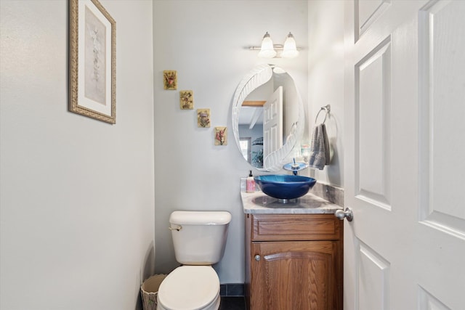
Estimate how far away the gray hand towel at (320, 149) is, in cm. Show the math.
Edges: (324, 123), (318, 168)
True size ≈ 30.2 cm
Size in pixels = √((324 - 318)² + (168 - 123)²) = 45 px
Focal length ≈ 220 px
Depth = focal length × true size / size in pixels = 220 × 30.2 / 45 = 147.6 cm
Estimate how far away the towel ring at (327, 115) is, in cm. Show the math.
Edges: (329, 104), (315, 124)
True size ≈ 17.6 cm
Size in pixels = √((329 - 315)² + (124 - 104)²) = 24 px
Depth = focal length × true size / size in pixels = 220 × 17.6 / 24 = 161.3 cm
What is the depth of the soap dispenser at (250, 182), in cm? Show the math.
Edges: (250, 170), (250, 192)
True size ≈ 18.5 cm
Size in pixels = 192 - 170 = 22 px
Depth = focal length × true size / size in pixels = 220 × 18.5 / 22 = 185.0 cm
